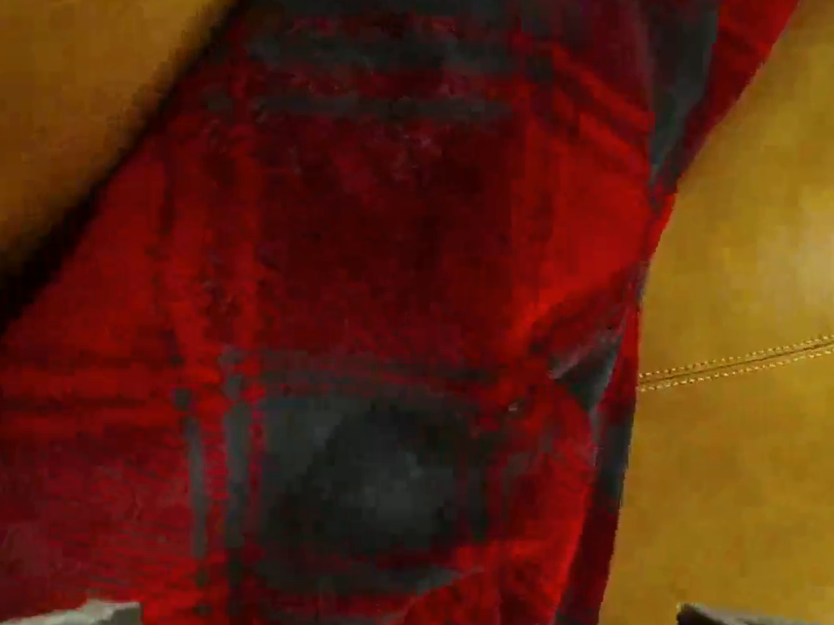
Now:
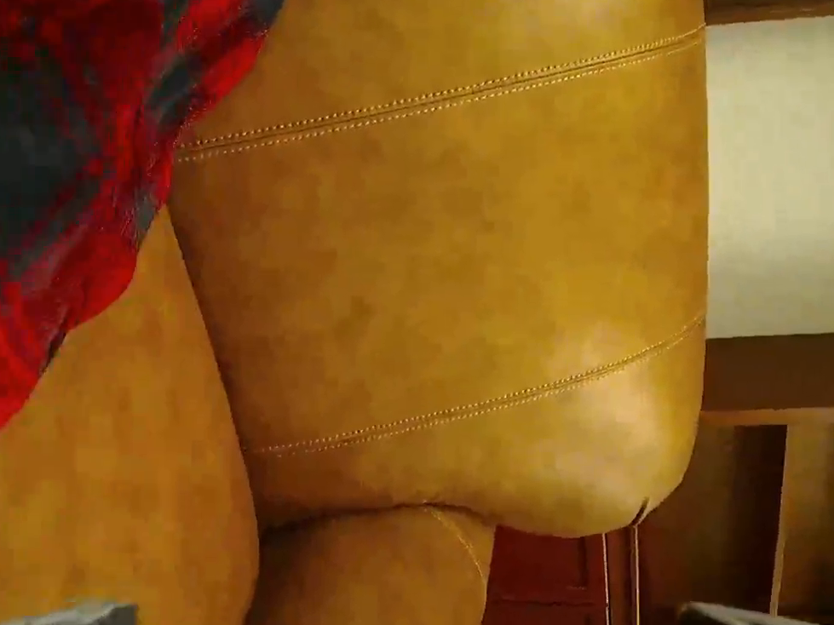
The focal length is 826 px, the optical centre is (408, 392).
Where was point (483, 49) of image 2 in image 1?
[817, 299]
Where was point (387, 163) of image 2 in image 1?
[711, 421]
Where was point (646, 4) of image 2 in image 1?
out of view
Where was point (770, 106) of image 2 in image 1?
out of view
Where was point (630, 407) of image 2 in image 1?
out of view
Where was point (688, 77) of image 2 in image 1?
out of view
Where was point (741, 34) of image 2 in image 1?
out of view
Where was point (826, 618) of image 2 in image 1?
out of view
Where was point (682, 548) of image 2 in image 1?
out of view
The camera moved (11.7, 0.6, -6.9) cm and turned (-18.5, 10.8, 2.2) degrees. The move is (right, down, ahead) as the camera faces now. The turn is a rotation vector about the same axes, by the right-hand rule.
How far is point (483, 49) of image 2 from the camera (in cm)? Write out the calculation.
Same point in image 1: (817, 299)
Lens distortion: too large to triangulate
Depth by eye ≈ 63.4 cm
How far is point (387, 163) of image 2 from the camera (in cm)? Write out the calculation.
Same point in image 1: (711, 421)
Lens distortion: small
With the camera's turn undone = (711, 421) rotated by (18.5, -10.8, -2.2) degrees = (548, 143)
Parallax in x = 548 − 387 = 161 px
Pixels from centre = 548 − 408 = 140 px
Depth = (focal length × move right − pixels from centre × move ahead) / parallax = (826 × 11.7 − 140 × (-6.9)) / 161 = (9664.2 − (-966)) / 161 = 10630.2 / 161 = 66.0 cm
